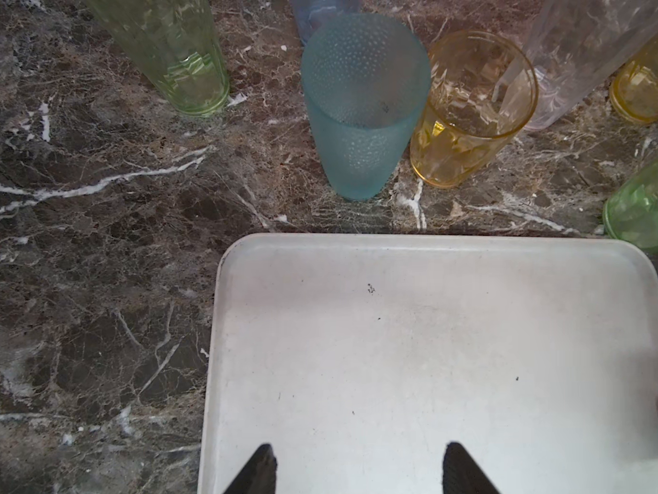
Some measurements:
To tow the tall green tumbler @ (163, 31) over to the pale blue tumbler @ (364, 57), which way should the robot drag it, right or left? right
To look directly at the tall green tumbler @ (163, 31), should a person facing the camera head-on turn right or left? right
